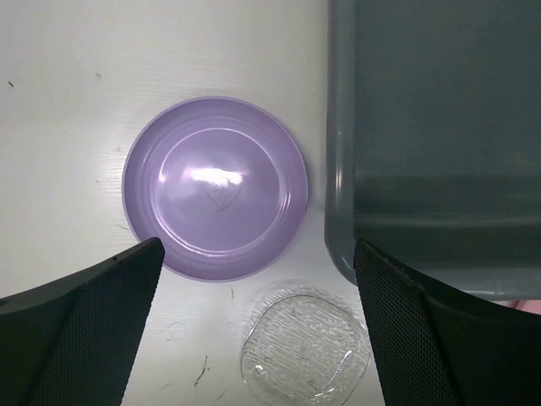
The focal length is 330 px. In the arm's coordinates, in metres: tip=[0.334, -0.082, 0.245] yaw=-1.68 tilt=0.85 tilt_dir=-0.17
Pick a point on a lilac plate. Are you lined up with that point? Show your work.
Lilac plate: at (215, 187)
Going straight down, the gripper lands at: (253, 213)
Gap right in the image ≈ -0.041 m
Gap up in the image ≈ 0.029 m
Image right, in the arm's axes = (cos(yaw), sin(yaw)) = (cos(-1.68), sin(-1.68)) = (-0.109, -0.994)
Image up, in the arm's axes = (-sin(yaw), cos(yaw)) = (0.994, -0.109)
Move = gap right * image right + gap up * image up = -0.041 * (-0.109, -0.994) + 0.029 * (0.994, -0.109) = (0.033, 0.038) m
Goal = tip + move = (0.334, -0.082) + (0.033, 0.038) = (0.367, -0.044) m
Distance to move = sqrt(0.033^2 + 0.038^2) = 0.050 m
Lined up (within 0.02 m)? 0.050 >= 0.02, so no
